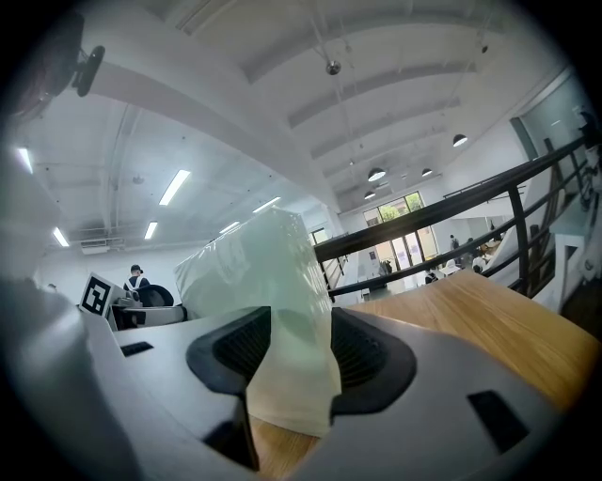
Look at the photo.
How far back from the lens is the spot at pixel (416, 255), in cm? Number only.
661.3
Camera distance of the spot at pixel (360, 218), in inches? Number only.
297.8
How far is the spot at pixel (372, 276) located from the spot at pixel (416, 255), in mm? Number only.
2823
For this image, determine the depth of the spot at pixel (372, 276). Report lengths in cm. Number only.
741.6
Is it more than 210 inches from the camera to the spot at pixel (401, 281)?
yes
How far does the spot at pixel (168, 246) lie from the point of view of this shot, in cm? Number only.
485.2
